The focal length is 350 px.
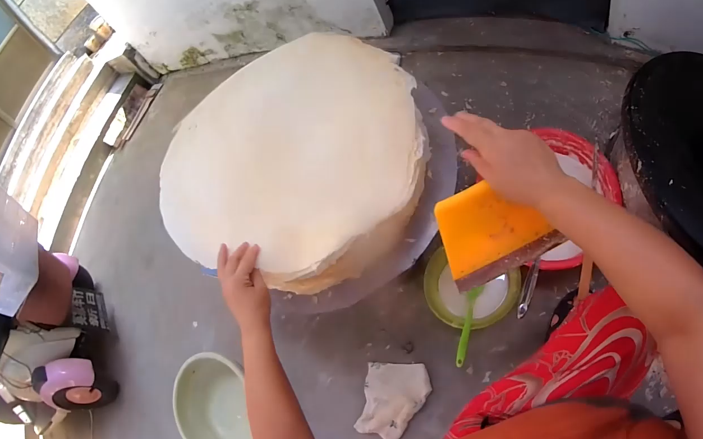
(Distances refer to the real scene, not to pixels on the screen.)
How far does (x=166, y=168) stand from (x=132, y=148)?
5.291 feet

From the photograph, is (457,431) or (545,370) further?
(457,431)

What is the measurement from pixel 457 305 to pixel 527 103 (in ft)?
2.21

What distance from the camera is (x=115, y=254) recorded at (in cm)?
147.7

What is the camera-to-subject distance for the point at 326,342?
0.91 meters

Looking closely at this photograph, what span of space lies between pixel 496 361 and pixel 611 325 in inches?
17.87

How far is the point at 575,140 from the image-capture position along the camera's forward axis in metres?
0.75

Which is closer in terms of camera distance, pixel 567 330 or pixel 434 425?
pixel 567 330

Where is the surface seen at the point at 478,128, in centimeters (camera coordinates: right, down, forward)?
(13.3, -9.6, 33.8)

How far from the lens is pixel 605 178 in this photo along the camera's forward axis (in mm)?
692

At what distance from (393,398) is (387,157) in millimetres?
562

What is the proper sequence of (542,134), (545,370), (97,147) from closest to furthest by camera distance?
(545,370)
(542,134)
(97,147)

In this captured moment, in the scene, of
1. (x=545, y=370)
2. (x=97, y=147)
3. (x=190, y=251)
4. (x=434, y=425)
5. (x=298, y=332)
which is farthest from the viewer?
(x=97, y=147)

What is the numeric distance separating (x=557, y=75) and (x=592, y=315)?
3.102 feet

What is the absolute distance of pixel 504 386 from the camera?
1.454ft

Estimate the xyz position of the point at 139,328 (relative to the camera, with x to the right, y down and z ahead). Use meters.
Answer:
(-0.892, 0.468, 1.198)

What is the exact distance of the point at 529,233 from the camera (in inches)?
15.11

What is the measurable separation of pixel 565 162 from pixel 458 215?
638 millimetres

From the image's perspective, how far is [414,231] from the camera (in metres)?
0.61

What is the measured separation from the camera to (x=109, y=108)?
1.88m

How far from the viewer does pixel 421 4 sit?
3.769 feet

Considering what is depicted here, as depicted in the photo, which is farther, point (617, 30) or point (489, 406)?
point (617, 30)

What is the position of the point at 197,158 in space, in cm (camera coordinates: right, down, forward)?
(-29.9, -11.2, 61.6)
